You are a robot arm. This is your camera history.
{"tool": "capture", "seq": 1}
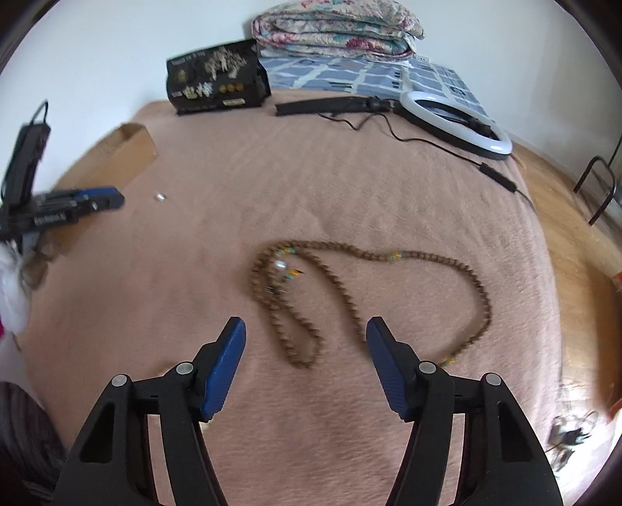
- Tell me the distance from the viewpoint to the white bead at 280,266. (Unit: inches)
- Around 7.7 inches.
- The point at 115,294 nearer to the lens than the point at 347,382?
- No.
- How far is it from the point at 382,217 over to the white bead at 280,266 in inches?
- It comes to 4.3 inches.
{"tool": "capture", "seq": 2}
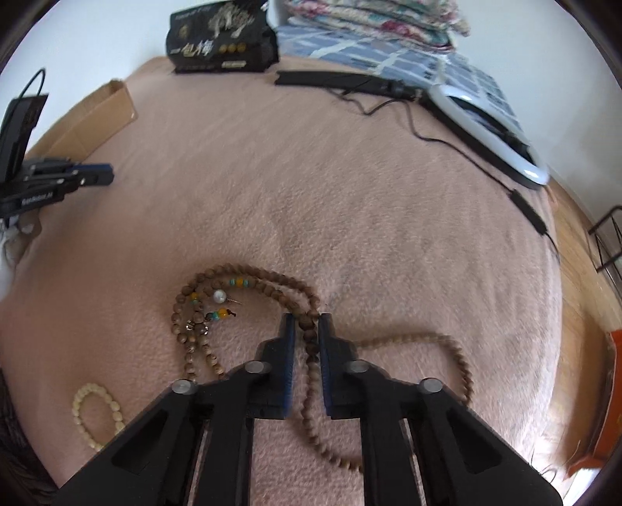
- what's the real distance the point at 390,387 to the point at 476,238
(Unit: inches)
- Estimated: 6.7 inches.
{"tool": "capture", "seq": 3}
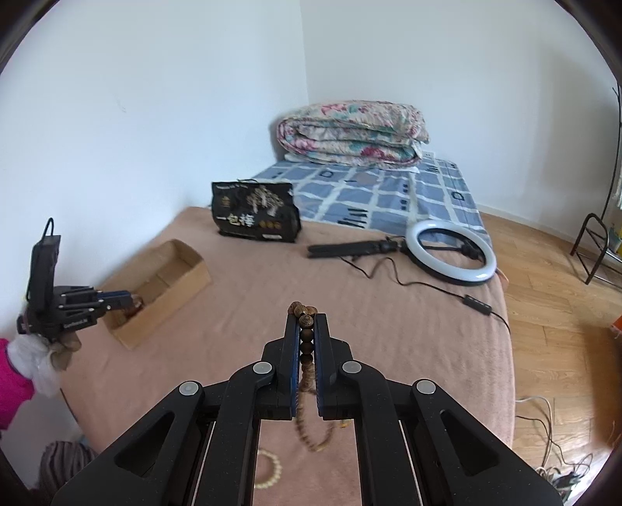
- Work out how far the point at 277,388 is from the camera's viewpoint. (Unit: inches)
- Maybe 2.8 inches.
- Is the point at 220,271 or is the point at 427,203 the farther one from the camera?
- The point at 427,203, by depth.
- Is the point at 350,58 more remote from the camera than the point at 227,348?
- Yes.
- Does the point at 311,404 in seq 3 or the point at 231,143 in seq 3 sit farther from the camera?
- Probably the point at 231,143 in seq 3.
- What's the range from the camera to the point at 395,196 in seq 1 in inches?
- That's 9.4 inches.
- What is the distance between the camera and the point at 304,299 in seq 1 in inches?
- 7.2 inches or so.
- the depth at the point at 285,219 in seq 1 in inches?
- Roughly 9.0 inches from the viewpoint.
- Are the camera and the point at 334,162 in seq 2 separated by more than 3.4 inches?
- Yes.
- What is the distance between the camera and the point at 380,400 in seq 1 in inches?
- The depth is 5.5 inches.
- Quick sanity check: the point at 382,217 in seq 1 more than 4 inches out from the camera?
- Yes.
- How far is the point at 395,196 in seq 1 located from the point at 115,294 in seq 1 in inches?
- roughly 12.5 inches
